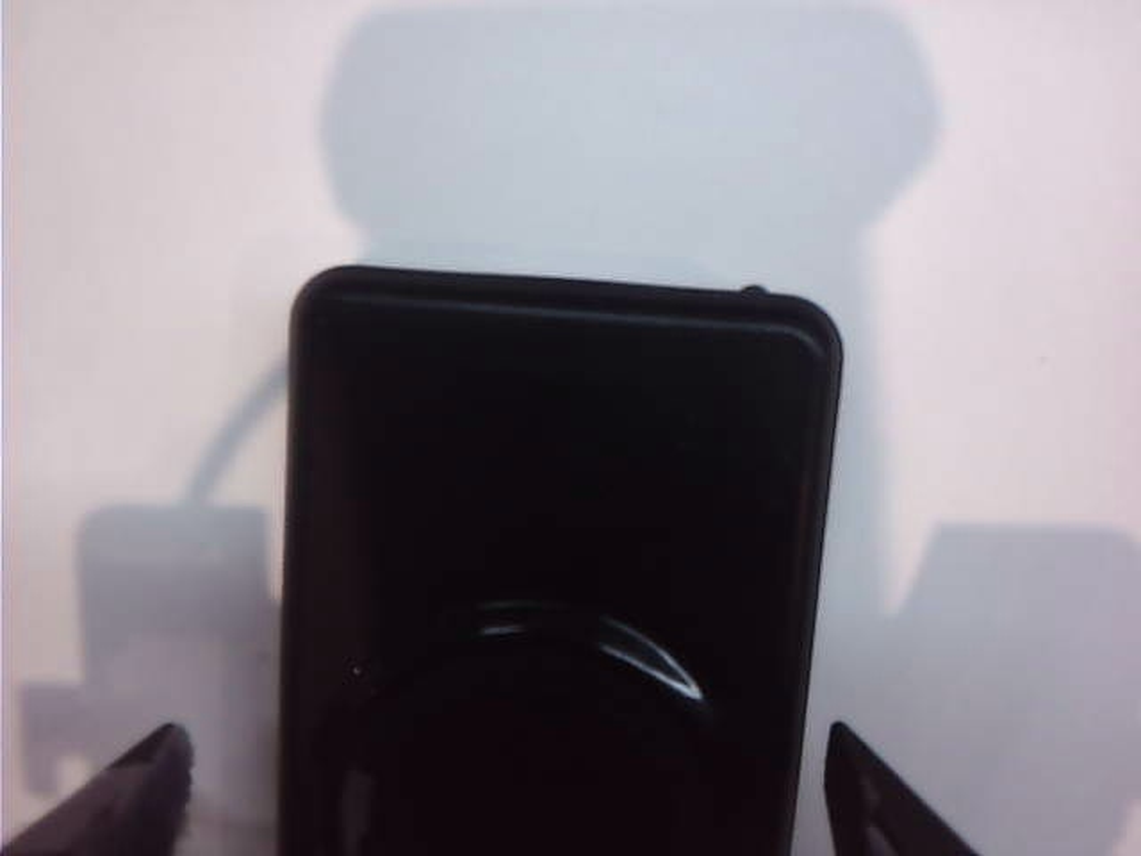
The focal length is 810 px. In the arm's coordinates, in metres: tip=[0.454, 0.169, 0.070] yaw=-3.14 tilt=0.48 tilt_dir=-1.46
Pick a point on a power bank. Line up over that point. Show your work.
Power bank: at (562, 571)
Going straight down, the gripper lands at: (504, 741)
Error right in the image ≈ 0.006 m
Error up in the image ≈ 0.019 m
Image right, in the arm's axes = (cos(yaw), sin(yaw)) = (cos(-3.14), sin(-3.14)) = (-1.000, -0.002)
Image up, in the arm's axes = (-sin(yaw), cos(yaw)) = (0.002, -1.000)
Move = error right × image right + error up × image up = 0.006 × (-1.000, -0.002) + 0.019 × (0.002, -1.000) = (-0.006, -0.019) m
New position = tip + move = (0.454, 0.169) + (-0.006, -0.019) = (0.448, 0.150) m
Distance to move = √((-0.006)² + (-0.019)²) = 0.01992 m
Lined up already (within 0.02 m)? 0.01992 < 0.02, so yes
